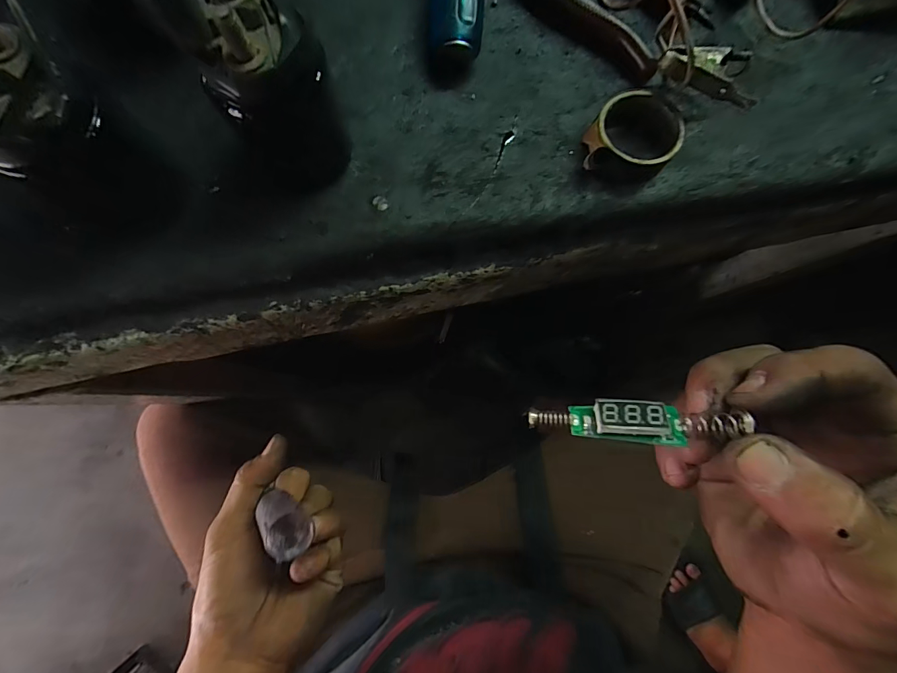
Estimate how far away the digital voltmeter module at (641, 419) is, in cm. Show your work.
Opposite edges: (529, 410), (755, 433)
Real size: about 8.0 cm
Size in the image = sqrt((755 - 529)^2 + (433 - 410)^2) = 227 px
Focal length: about 410 px
Distance = focal length * real size / size in the image = 410 * 8.0 / 227 = 14.4 cm
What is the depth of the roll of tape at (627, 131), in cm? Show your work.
Opposite edges: (582, 137), (684, 137)
Real size: about 5.3 cm
Size in the image = 684 - 582 = 102 px
Distance = focal length * real size / size in the image = 410 * 5.3 / 102 = 21.3 cm
